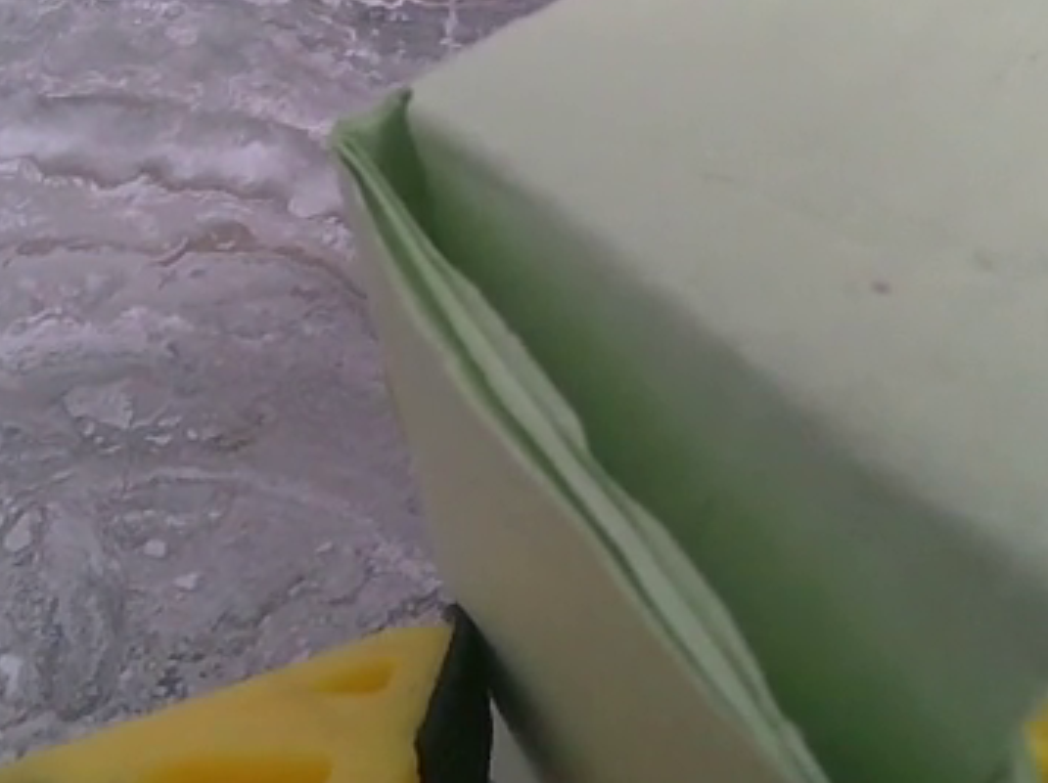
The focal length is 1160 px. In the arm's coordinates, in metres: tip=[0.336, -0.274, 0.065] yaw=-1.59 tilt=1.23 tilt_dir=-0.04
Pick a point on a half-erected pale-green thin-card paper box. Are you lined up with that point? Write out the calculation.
Half-erected pale-green thin-card paper box: at (867, 280)
Where the gripper would land if lowered vertically: (620, 687)
Gap right in the image ≈ 0.009 m
Gap up in the image ≈ -0.004 m
Image right, in the arm's axes = (cos(yaw), sin(yaw)) = (cos(-1.59), sin(-1.59)) = (-0.019, -1.000)
Image up, in the arm's axes = (-sin(yaw), cos(yaw)) = (1.000, -0.019)
Move = gap right · image right + gap up · image up = 0.009 · (-0.019, -1.000) + (-0.004) · (1.000, -0.019) = (-0.004, -0.009) m
Goal = tip + move = (0.336, -0.274) + (-0.004, -0.009) = (0.332, -0.283) m
Length of the move = √((-0.004)² + (-0.009)²) = 0.010 m
Lined up (within 0.02 m)? 0.010 < 0.02, so yes
